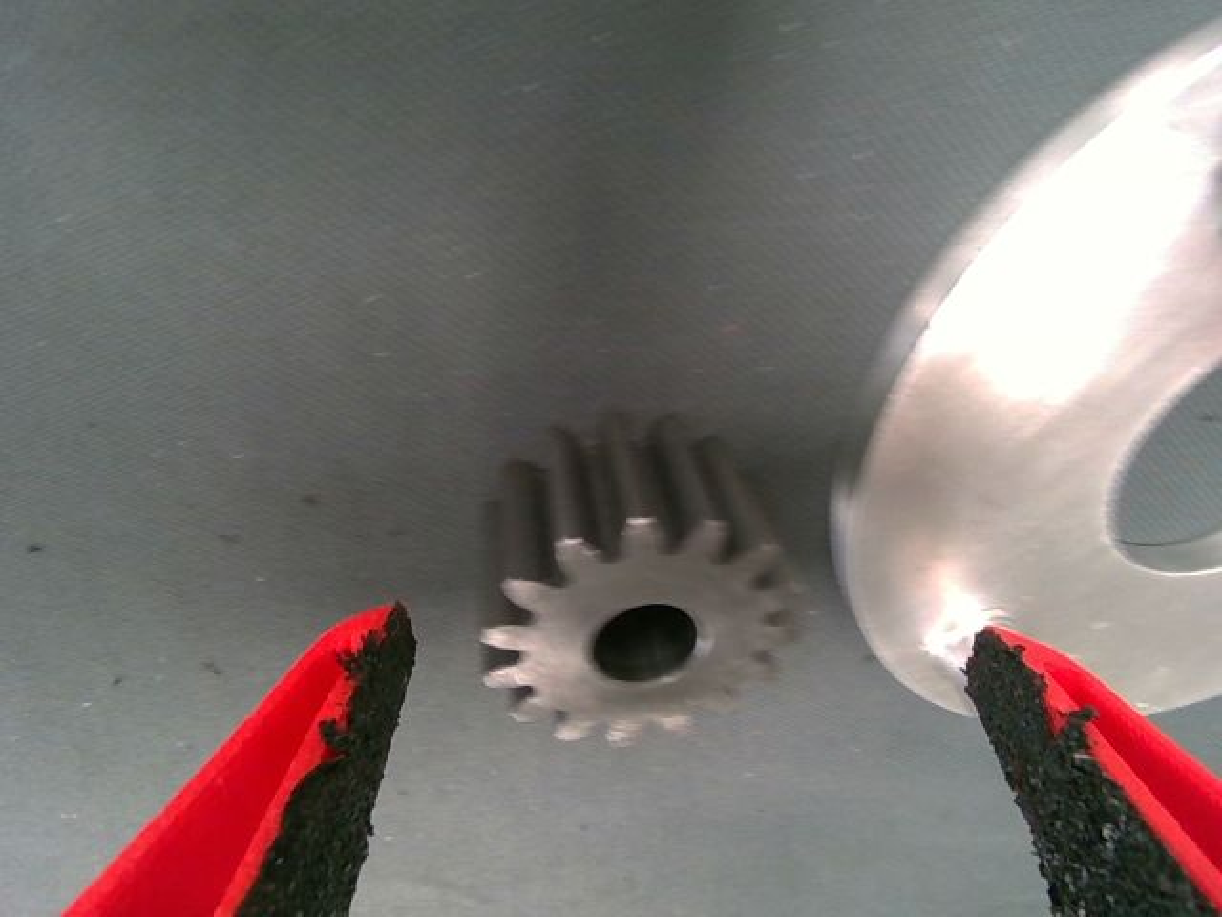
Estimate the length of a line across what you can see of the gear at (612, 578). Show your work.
True size ≈ 4.1 cm
Edges: (548, 464), (691, 717)
Size in the image = sqrt((691 - 548)^2 + (717 - 464)^2) = 291 px
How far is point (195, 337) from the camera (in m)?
0.09
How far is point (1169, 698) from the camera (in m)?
0.15
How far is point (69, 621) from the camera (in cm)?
11.1
